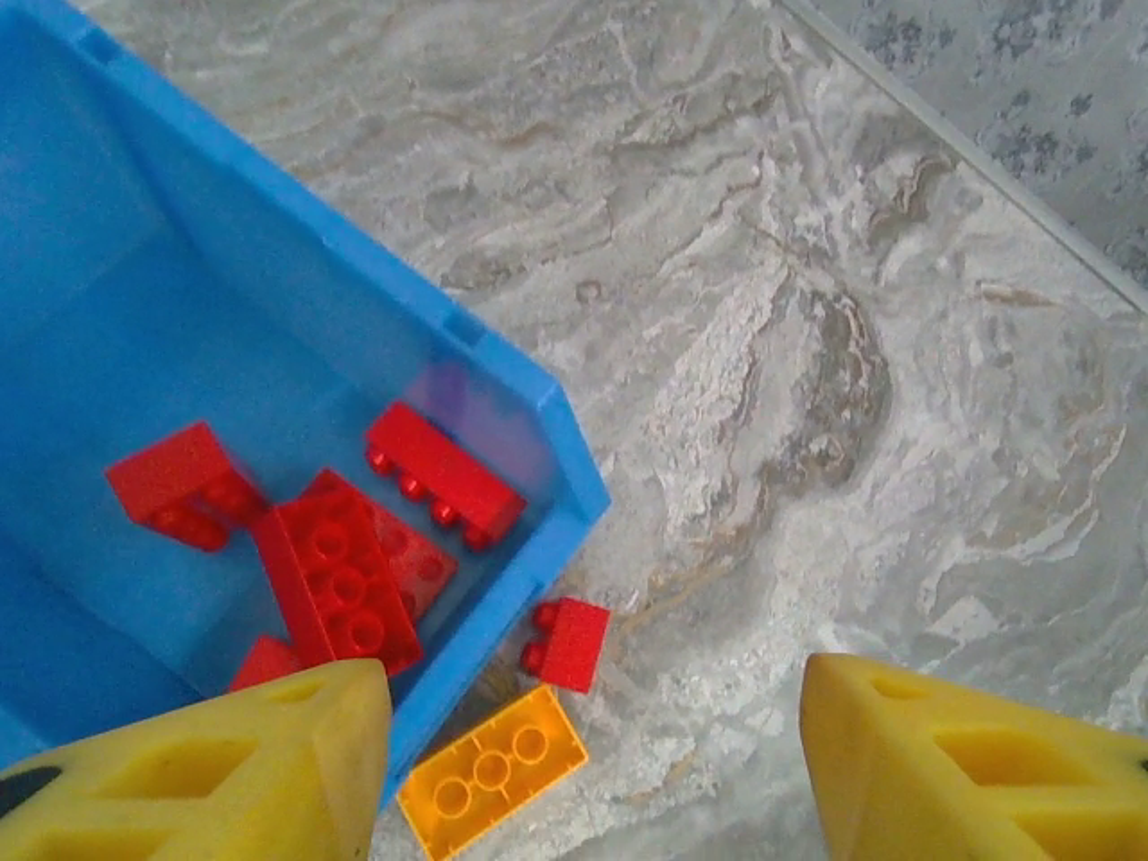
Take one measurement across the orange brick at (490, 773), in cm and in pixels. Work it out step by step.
True size ≈ 6.4 cm
Edge pixels: (411, 826), (568, 722)
Size in pixels = √((568 - 411)² + (826 - 722)²) = 188 px
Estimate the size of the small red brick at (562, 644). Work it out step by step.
True size ≈ 3.1 cm
Edge pixels: (552, 684), (575, 599)
Size in pixels = √((575 - 552)² + (684 - 599)²) = 88 px
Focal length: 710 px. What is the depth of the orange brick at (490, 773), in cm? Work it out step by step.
Distance = focal length · true size / size in pixels = 710 · 6.4 / 188 = 24.2 cm
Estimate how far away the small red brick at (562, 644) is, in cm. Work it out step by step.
Distance = focal length · true size / size in pixels = 710 · 3.1 / 88 = 25.0 cm
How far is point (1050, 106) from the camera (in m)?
0.428
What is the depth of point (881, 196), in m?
0.390
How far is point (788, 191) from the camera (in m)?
0.378
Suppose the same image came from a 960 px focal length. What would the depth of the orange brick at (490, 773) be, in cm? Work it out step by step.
Distance = focal length · true size / size in pixels = 960 · 6.4 / 188 = 32.7 cm
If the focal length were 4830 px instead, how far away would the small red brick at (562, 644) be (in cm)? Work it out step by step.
Distance = focal length · true size / size in pixels = 4830 · 3.1 / 88 = 170.1 cm
